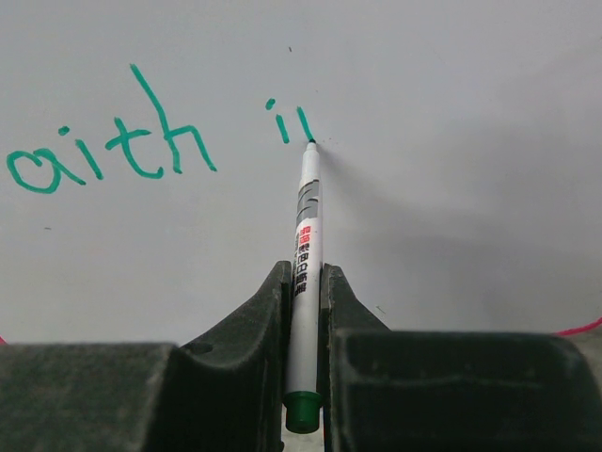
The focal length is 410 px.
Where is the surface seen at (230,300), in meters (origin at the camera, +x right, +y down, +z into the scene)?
(-0.043, 0.046, 0.255)

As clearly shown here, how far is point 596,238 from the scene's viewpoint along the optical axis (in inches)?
9.84

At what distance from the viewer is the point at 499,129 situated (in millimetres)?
201

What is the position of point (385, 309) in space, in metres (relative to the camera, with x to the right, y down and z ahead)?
(0.057, 0.056, 0.272)

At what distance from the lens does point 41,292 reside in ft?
0.788

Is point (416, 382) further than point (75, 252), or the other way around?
point (75, 252)

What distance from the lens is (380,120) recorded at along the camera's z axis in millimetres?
194

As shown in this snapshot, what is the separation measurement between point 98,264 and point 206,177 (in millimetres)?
83

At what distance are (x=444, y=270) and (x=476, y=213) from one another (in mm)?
45

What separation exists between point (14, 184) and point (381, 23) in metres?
0.184

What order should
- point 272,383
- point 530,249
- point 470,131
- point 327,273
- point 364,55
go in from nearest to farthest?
point 272,383 → point 327,273 → point 364,55 → point 470,131 → point 530,249

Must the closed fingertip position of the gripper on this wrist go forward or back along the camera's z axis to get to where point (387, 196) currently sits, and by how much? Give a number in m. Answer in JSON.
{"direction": "forward", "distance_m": 0.071}

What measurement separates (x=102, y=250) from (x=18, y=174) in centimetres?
5.3

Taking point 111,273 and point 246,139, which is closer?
point 246,139

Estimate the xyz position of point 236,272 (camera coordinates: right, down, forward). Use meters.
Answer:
(-0.037, 0.027, 0.243)

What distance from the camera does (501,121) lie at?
19.8cm

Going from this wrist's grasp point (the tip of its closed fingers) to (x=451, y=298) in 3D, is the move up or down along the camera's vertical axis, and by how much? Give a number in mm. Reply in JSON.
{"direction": "down", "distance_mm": 32}

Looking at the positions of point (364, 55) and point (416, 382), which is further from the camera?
point (364, 55)

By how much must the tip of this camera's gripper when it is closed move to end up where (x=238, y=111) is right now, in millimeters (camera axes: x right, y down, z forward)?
(-33, -70, 39)

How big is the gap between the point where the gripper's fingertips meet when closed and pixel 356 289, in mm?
116

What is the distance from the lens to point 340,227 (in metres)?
0.230

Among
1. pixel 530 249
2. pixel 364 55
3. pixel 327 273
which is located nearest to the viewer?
pixel 327 273

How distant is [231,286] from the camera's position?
24.9 cm

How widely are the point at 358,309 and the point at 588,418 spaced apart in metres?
0.073

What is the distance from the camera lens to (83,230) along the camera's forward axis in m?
0.219

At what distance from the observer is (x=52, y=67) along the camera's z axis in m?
0.173
